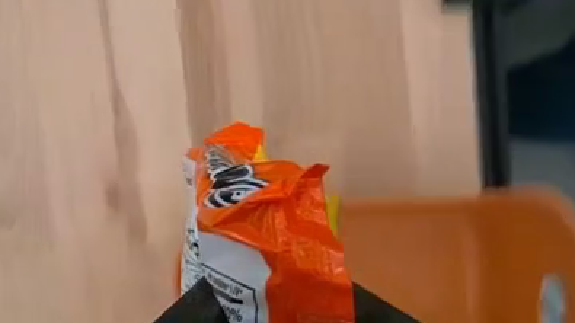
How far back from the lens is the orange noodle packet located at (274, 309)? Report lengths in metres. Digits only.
0.073
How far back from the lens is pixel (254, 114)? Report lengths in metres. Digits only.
0.307
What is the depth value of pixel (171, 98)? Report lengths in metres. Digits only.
0.297
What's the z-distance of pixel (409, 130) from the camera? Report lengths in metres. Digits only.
0.326
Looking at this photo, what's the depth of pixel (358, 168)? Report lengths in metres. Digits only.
0.320
